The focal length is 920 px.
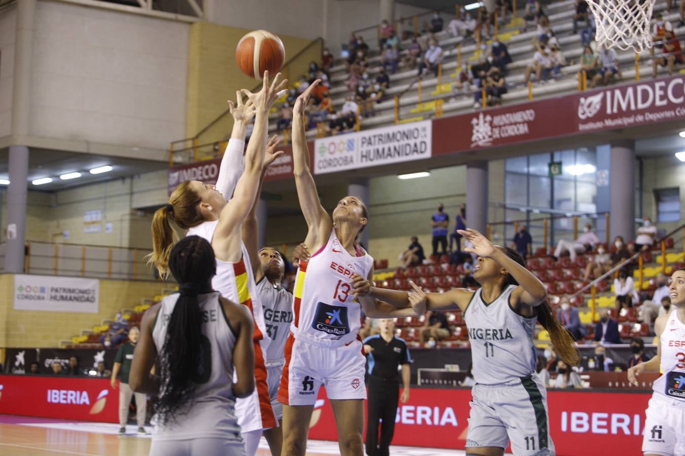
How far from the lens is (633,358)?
44.0ft

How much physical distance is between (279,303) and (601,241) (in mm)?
18391

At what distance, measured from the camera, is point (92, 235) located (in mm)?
34719

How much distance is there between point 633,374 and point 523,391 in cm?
218

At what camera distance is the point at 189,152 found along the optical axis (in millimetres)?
31203

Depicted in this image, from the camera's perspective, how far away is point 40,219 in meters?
36.7

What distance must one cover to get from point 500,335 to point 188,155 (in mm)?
25985

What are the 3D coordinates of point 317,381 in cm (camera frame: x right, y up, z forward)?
(-18, -111, 667)

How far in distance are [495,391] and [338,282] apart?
1.39 m

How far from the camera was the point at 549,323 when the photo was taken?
6.16 metres

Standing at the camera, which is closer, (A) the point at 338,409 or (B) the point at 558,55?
(A) the point at 338,409

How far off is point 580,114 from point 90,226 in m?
21.0

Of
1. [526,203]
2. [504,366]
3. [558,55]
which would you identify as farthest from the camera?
[526,203]

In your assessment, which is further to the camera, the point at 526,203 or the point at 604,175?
the point at 526,203

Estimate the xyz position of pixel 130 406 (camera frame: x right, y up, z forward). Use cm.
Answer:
(-414, -348, 1795)

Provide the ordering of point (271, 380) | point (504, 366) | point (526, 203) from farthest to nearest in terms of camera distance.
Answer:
point (526, 203)
point (271, 380)
point (504, 366)

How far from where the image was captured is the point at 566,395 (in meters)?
12.4

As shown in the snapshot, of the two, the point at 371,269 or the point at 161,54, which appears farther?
the point at 161,54

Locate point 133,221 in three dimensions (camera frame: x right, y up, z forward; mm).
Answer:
(-7536, 228, 33188)

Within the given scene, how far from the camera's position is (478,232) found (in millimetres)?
5715

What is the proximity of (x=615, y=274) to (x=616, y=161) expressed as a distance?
3.33 m

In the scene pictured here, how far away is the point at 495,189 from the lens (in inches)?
1114

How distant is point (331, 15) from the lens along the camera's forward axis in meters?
34.9
